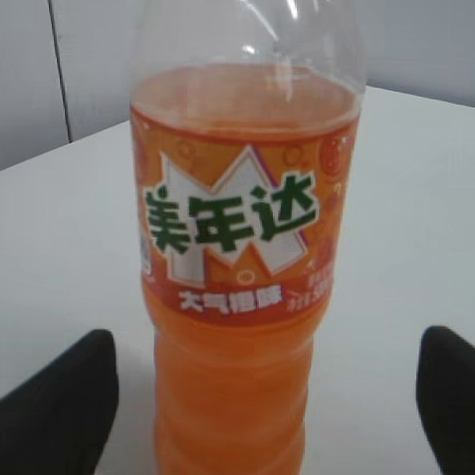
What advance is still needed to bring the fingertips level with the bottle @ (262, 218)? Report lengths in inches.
approx. 0.4 in
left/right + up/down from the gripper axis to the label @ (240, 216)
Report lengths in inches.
left by 0.3 in, up by 1.4 in
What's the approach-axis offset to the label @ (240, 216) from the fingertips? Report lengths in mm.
approx. 10 mm
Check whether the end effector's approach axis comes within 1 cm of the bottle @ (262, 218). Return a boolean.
false
